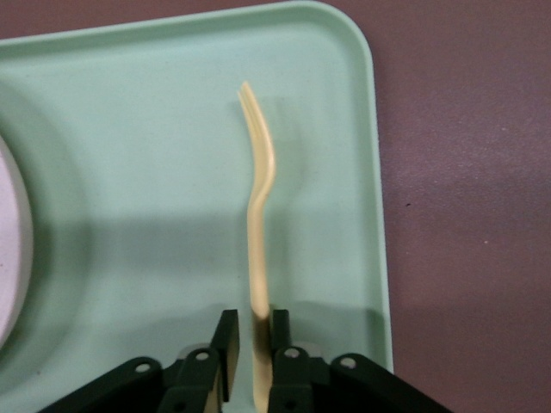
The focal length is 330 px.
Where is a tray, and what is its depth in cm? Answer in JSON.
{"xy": [123, 129], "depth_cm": 17.3}
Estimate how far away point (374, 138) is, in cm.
15.1
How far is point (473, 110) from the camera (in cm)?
15.7
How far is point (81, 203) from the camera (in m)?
0.177
